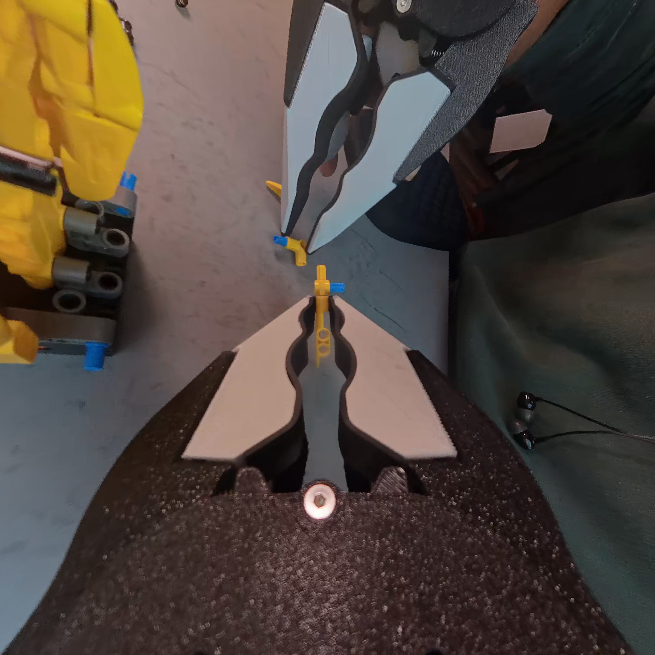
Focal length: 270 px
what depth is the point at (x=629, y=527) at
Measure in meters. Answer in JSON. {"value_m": 0.164}
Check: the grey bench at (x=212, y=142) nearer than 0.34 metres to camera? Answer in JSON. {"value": true}
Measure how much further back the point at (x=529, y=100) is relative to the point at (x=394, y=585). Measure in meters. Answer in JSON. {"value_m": 1.984}
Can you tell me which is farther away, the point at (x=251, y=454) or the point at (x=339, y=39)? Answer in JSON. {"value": "point at (x=339, y=39)"}
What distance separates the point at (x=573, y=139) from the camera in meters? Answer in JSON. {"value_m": 0.298}
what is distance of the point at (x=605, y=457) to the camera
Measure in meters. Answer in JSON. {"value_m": 0.179}
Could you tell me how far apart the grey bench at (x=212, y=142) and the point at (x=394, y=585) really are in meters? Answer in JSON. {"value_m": 0.208}
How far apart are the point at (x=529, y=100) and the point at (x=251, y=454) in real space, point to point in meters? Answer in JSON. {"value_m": 3.005}
